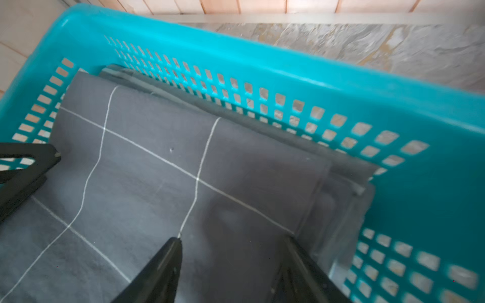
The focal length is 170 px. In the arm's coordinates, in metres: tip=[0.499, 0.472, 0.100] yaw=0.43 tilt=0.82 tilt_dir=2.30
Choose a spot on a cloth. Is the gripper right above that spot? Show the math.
Cloth: pixel (157, 171)
Going straight down, the gripper lands at: (239, 245)
Gap right in the image ≈ -0.060 m
Gap up in the image ≈ 0.043 m
Image right, in the arm's axes = (cos(yaw), sin(yaw)) = (cos(0.43), sin(0.43)) = (0.909, 0.417)
Image up, in the arm's axes = (-sin(yaw), cos(yaw)) = (-0.417, 0.909)
Move = gap right * image right + gap up * image up = -0.060 * (0.909, 0.417) + 0.043 * (-0.417, 0.909) = (-0.072, 0.014) m
New position = tip + move = (0.499, 0.472) + (-0.072, 0.014) = (0.427, 0.486) m
Length of the move = sqrt((-0.072)^2 + 0.014^2) = 0.073 m
Lined up (within 0.02 m)? 0.073 >= 0.02, so no
